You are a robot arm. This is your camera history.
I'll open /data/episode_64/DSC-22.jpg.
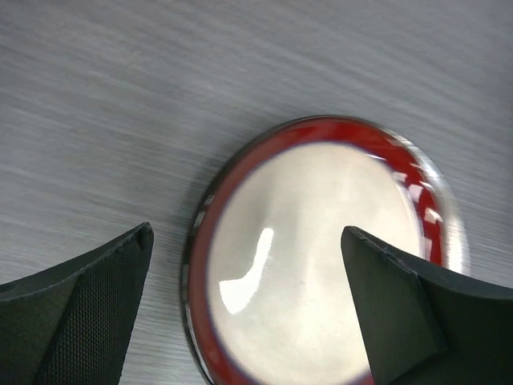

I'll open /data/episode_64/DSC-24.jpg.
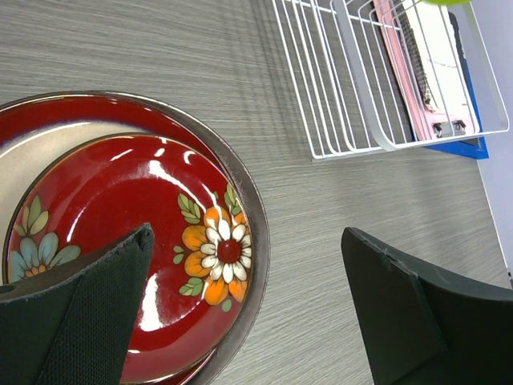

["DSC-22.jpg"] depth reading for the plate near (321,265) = 236 millimeters
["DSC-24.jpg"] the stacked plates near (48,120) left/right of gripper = left
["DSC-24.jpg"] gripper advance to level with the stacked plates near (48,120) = 74 millimeters
